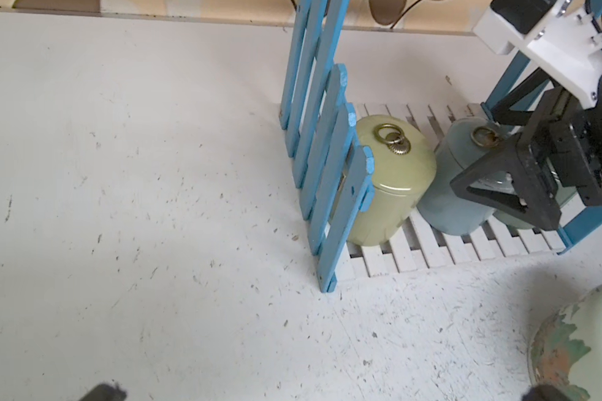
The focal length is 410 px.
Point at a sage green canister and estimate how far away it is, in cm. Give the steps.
Position in the image: (403, 157)
Edge pixels: (389, 238), (398, 119)
Apparent size = sqrt((398 - 389)^2 + (238 - 119)^2) = 119 px
Physical size: about 10.2 cm
Depth = focal length * physical size / apparent size = 410 * 10.2 / 119 = 35.1 cm
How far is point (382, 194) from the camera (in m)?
0.32
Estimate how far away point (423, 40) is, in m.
0.66
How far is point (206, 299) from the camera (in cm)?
33.6
